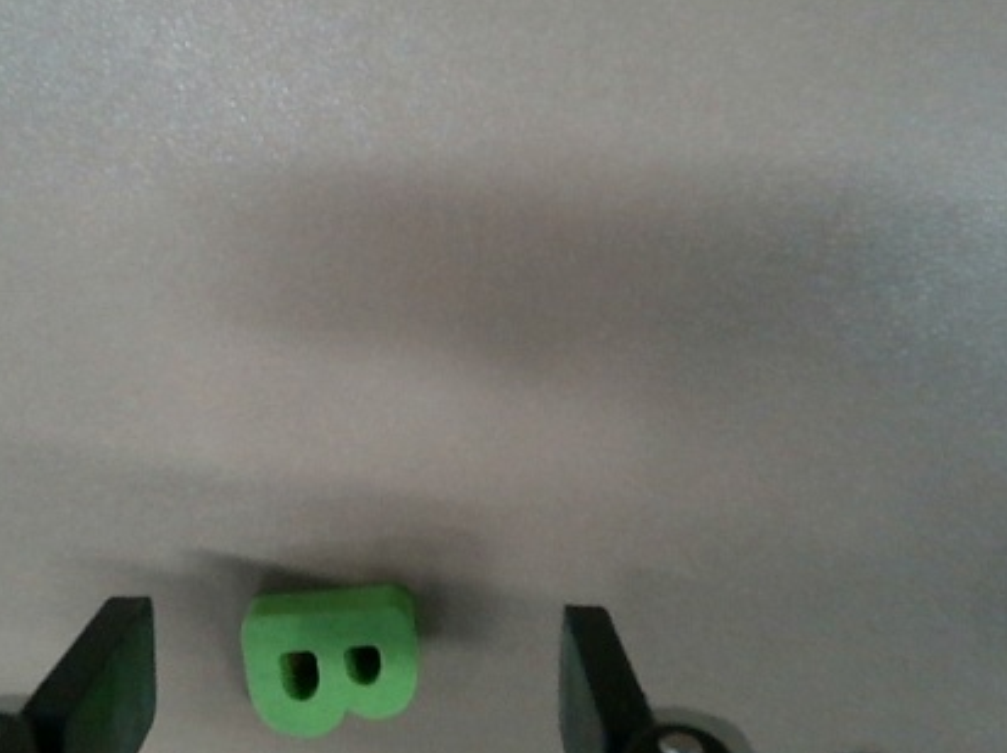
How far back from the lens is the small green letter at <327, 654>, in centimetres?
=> 16.9
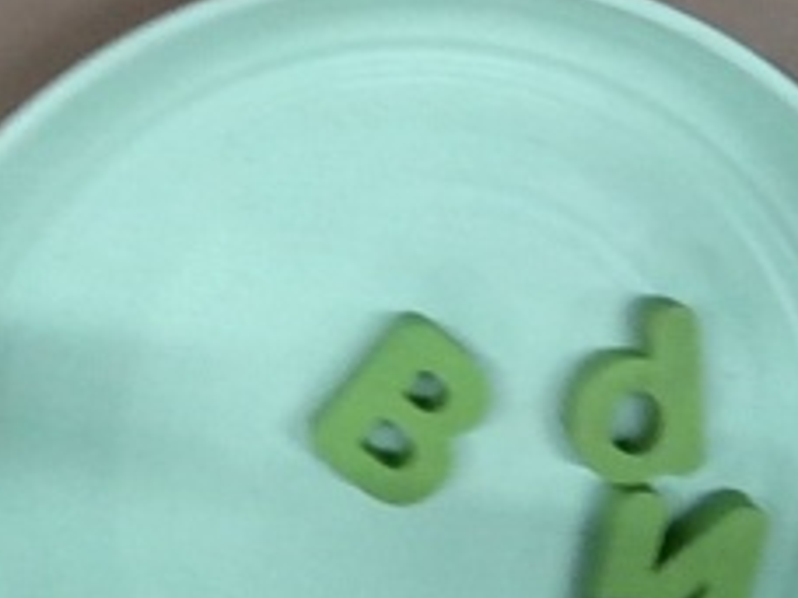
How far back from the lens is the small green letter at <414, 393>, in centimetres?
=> 23.8
